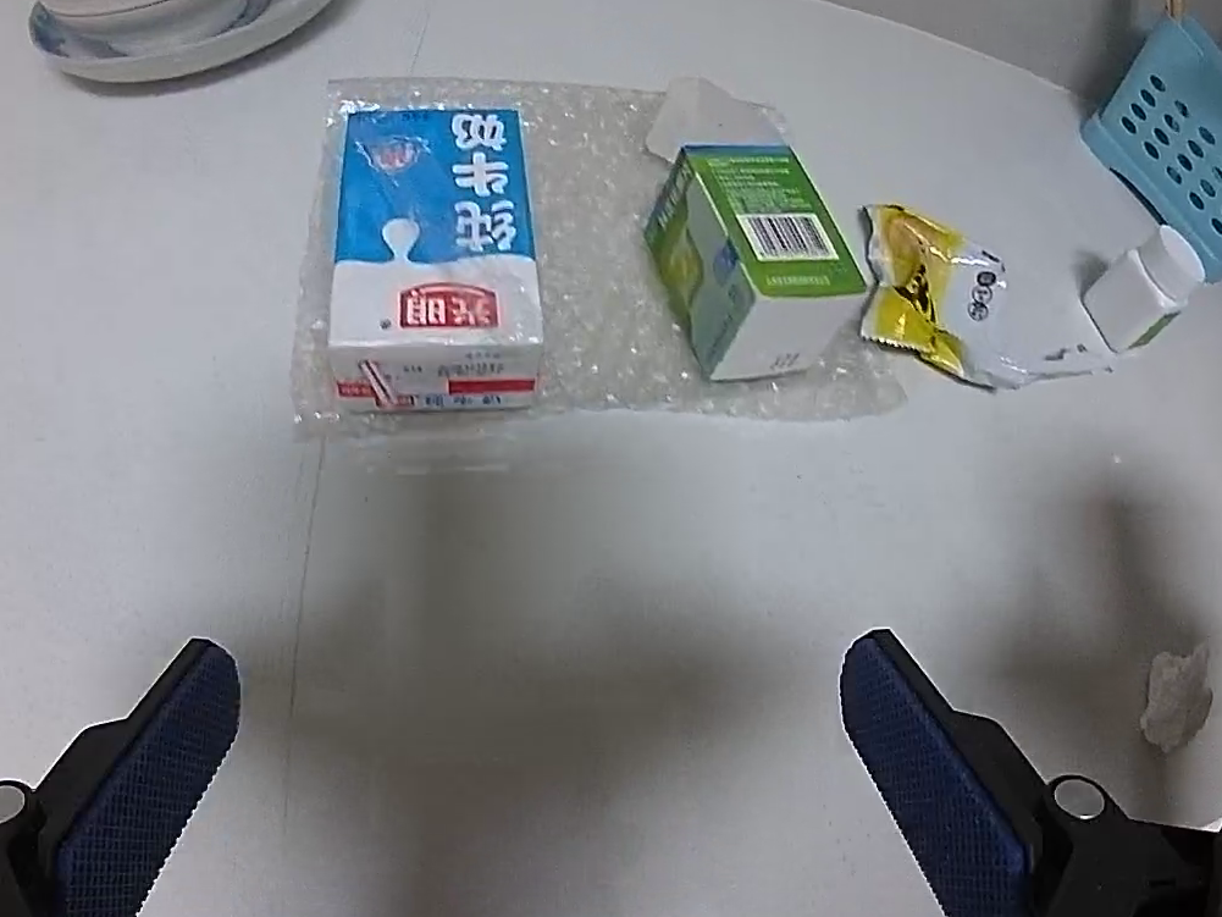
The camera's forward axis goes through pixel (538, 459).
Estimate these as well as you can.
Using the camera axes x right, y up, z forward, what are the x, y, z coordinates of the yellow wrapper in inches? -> 7.0, 2.8, 11.9
